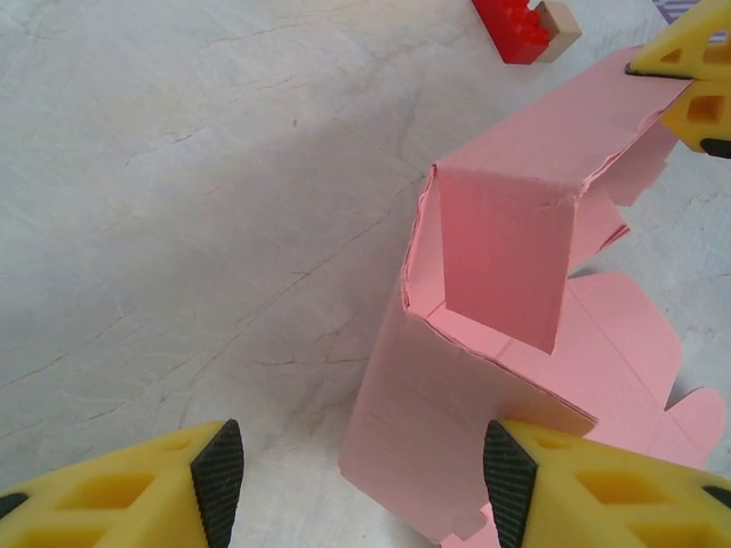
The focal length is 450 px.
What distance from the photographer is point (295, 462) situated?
0.168 m

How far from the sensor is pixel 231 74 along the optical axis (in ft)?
0.717

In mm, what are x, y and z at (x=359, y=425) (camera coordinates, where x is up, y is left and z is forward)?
(-43, 0, 128)

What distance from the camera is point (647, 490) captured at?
6.5cm

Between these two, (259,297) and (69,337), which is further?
(259,297)

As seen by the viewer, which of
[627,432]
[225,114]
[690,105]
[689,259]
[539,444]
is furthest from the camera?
[689,259]

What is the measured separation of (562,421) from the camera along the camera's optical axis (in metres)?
0.083

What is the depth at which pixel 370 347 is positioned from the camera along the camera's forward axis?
19.9 centimetres

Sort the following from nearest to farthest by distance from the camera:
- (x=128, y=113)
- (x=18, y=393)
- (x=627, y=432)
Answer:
(x=18, y=393)
(x=128, y=113)
(x=627, y=432)

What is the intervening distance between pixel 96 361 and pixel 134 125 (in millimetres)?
100

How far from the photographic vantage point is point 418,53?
0.951 feet

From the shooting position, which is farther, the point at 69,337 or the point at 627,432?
the point at 627,432

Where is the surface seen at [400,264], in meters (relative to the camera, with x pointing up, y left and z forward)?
(0.006, -0.020, 0.222)

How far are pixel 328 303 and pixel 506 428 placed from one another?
0.123 metres

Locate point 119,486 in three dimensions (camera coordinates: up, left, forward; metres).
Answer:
(-0.033, 0.038, 0.070)

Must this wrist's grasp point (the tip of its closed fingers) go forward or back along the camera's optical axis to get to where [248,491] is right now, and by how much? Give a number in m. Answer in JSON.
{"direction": "forward", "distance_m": 0.065}

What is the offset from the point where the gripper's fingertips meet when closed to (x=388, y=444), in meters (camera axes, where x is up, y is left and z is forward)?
(-0.011, -0.007, 0.030)

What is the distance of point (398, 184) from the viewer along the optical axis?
0.241 metres

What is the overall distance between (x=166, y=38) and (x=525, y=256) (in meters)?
0.199

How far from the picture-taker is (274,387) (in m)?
0.174

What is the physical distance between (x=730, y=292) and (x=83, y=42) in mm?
462

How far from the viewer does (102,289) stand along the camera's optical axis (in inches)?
6.30

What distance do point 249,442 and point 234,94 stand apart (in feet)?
0.520

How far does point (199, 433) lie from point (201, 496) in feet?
0.043

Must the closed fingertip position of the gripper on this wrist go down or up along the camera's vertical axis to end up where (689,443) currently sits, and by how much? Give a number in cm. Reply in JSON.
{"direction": "down", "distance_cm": 6.6}

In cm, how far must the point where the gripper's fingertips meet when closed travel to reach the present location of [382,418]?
2.6

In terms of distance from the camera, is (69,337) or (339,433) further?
(339,433)
